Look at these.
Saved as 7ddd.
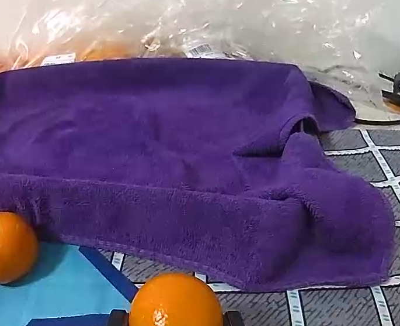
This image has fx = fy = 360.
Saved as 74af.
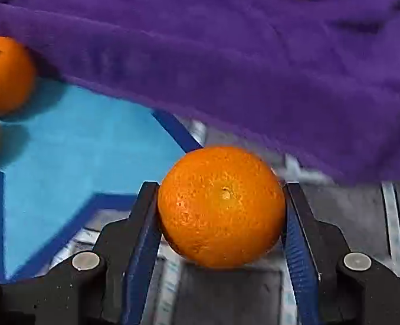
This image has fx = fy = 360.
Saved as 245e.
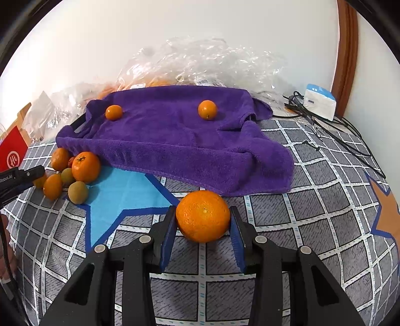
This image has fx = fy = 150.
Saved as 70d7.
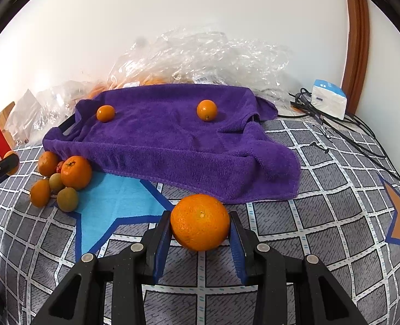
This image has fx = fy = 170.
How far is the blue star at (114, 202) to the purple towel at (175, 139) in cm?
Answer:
10.6
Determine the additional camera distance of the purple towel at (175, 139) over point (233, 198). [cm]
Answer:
6.8
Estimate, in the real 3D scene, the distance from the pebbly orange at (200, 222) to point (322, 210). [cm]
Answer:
12.4
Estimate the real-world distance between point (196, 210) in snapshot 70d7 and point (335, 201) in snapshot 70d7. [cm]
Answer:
14.7
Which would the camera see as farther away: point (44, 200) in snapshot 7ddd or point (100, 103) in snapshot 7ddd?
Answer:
point (100, 103) in snapshot 7ddd
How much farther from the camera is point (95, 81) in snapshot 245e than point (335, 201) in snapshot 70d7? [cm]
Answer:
26.4
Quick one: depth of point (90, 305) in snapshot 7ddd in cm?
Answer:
15.3
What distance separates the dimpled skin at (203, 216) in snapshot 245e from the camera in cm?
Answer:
9.6
